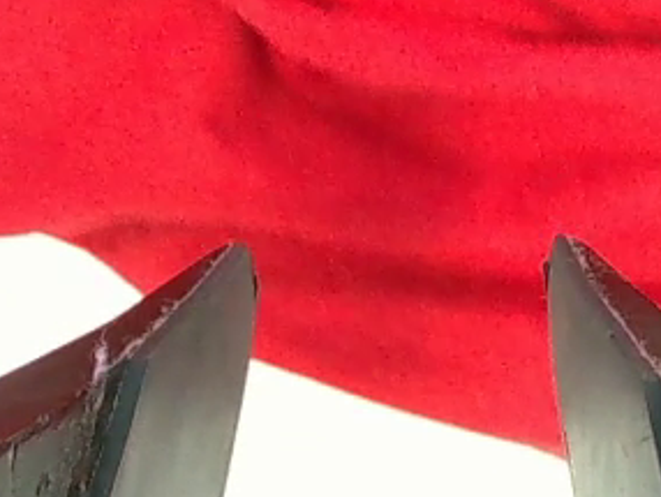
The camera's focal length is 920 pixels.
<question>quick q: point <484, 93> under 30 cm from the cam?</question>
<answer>yes</answer>
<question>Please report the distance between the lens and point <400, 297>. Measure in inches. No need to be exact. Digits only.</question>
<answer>8</answer>
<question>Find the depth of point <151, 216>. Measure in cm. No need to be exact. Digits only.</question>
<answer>21</answer>
